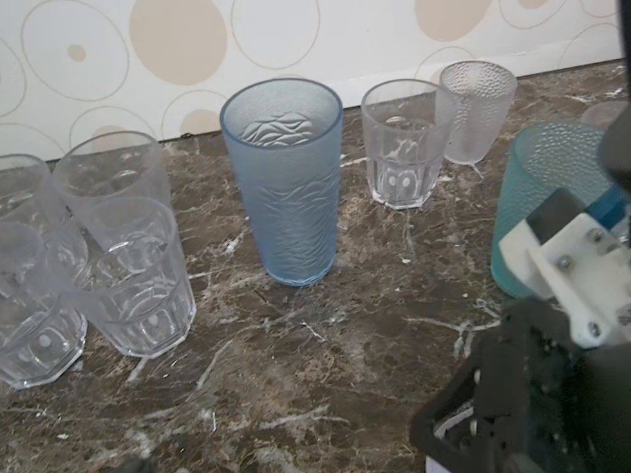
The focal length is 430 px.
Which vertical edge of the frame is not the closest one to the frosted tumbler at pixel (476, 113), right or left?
Left
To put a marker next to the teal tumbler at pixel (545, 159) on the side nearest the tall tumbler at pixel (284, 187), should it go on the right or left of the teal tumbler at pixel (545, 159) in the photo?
Left
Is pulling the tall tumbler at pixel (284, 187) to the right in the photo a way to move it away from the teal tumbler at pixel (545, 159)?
No
